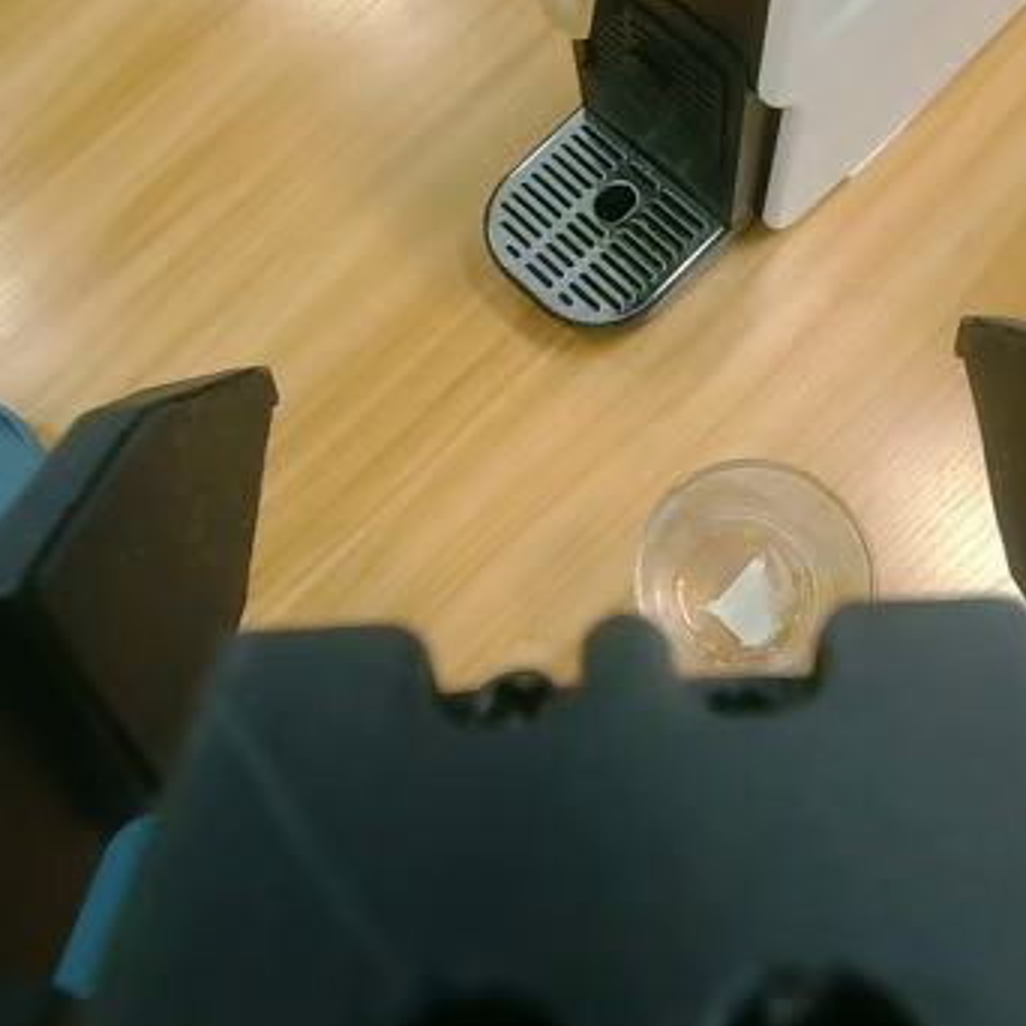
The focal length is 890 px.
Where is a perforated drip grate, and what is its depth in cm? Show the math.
Position in the image: (589, 226)
Edges: (525, 161), (659, 294)
Size in pixels = √((659 - 525)² + (294 - 161)²) = 189 px
Real size ≈ 8.0 cm
Depth = focal length · real size / size in pixels = 890 · 8.0 / 189 = 37.7 cm
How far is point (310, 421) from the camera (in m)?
0.374
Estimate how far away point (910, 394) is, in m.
0.361
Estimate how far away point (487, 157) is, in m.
0.400
